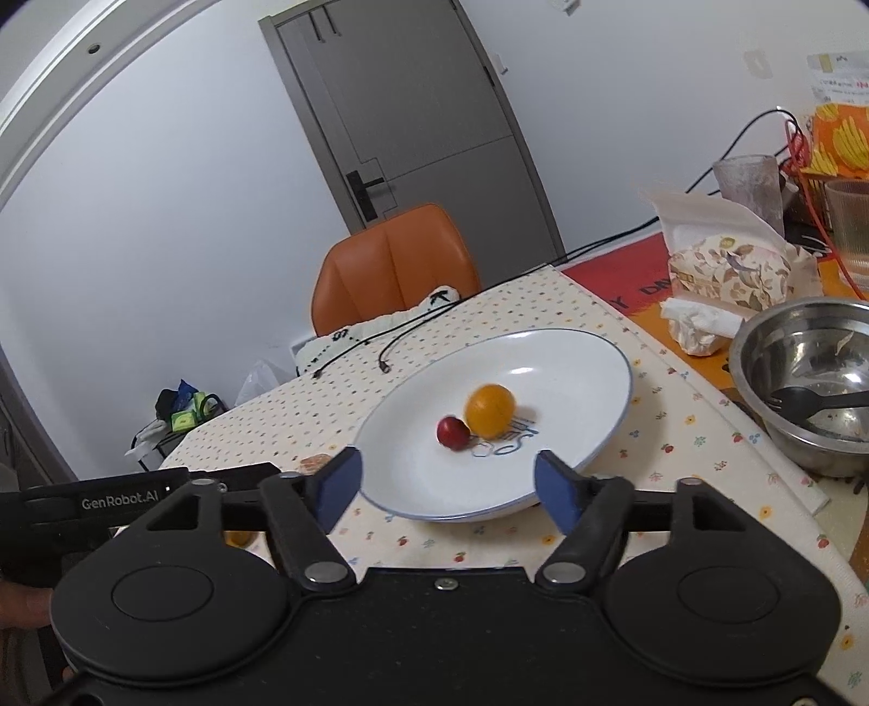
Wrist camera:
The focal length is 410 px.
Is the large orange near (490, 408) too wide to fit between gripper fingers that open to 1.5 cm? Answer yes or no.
Yes.
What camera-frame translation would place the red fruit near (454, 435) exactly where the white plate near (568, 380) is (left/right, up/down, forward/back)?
8.7 cm right, 3.8 cm up and 1.1 cm forward.
